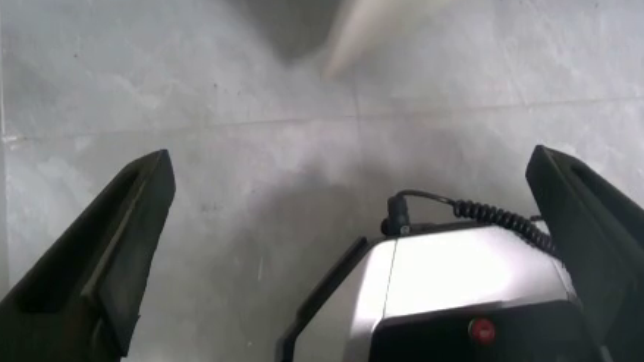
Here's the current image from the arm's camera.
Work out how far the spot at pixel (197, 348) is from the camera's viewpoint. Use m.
about 0.73 meters
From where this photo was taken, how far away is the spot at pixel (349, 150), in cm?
about 81 centimeters
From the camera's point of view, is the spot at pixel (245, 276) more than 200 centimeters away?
no
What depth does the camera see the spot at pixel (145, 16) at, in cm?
about 79 centimeters
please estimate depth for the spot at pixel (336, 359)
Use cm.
about 52 centimeters
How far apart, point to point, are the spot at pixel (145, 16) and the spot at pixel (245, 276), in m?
about 0.46 meters
